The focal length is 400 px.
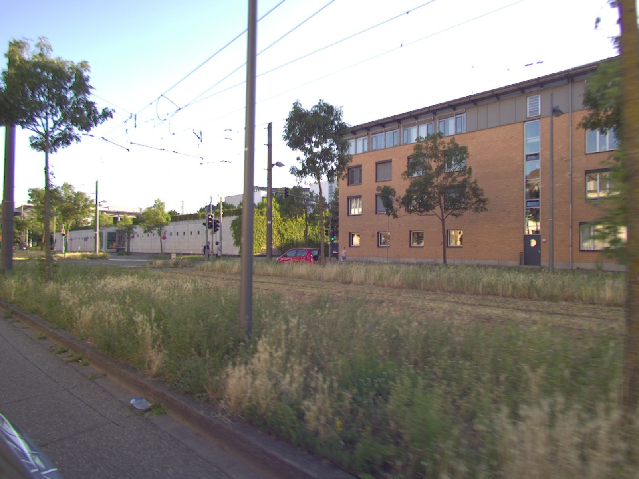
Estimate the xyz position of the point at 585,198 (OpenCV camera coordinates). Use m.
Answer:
(18.69, -2.80, 27.34)

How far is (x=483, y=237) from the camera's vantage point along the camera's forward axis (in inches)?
1270

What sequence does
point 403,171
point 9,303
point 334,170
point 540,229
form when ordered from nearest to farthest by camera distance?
1. point 9,303
2. point 334,170
3. point 403,171
4. point 540,229

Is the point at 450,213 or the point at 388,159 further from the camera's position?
the point at 388,159

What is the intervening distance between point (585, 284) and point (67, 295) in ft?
38.8

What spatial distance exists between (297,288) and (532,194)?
2697 cm

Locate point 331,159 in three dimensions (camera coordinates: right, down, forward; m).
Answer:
(0.64, -3.93, 20.22)

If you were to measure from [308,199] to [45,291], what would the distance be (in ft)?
81.5

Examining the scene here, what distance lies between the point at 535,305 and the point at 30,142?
583 inches

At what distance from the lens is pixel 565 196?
92.0 feet

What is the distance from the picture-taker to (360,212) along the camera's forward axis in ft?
136

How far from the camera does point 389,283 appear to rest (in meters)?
13.5

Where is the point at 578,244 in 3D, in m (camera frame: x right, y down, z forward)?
(18.28, 0.33, 27.48)

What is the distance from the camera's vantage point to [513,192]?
30.6 meters

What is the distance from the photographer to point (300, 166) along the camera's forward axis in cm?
2029

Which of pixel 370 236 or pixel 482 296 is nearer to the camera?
pixel 482 296

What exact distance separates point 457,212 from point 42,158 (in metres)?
25.4

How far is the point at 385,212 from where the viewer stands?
118ft

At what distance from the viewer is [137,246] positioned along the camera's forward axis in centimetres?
8097

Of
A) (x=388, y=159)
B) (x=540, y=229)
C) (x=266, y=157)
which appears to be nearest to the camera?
(x=266, y=157)

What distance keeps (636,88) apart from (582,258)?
30072mm

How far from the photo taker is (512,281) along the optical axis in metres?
11.0

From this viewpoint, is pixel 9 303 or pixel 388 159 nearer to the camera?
pixel 9 303
